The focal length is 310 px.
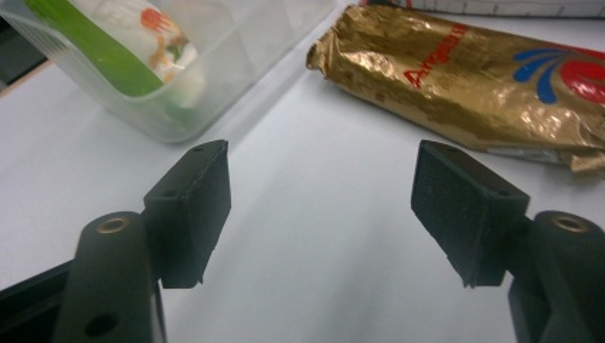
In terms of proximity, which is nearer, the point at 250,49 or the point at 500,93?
the point at 500,93

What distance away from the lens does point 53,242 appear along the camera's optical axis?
19.3cm

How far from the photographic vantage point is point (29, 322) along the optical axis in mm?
61

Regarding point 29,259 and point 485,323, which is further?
point 29,259

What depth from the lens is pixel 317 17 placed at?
27.5 cm

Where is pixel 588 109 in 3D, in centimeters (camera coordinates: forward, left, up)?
(14.4, -13.5, 2.9)

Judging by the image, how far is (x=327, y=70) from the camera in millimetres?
209

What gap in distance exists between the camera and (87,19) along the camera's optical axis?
0.523 feet

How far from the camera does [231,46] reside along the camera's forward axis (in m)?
0.207

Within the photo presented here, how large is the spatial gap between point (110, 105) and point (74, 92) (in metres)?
0.110

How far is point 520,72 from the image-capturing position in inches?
6.34

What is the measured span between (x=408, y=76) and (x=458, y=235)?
0.120m

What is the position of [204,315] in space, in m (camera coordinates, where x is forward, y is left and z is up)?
(0.149, 0.047, -0.070)

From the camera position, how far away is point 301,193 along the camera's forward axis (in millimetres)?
180

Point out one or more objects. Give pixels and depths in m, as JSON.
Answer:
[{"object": "gold packet", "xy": [471, 86], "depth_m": 0.165}]

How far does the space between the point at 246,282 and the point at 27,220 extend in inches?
6.66

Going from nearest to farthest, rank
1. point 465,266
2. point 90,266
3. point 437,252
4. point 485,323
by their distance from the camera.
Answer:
point 90,266, point 465,266, point 485,323, point 437,252

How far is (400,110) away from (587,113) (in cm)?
8.6
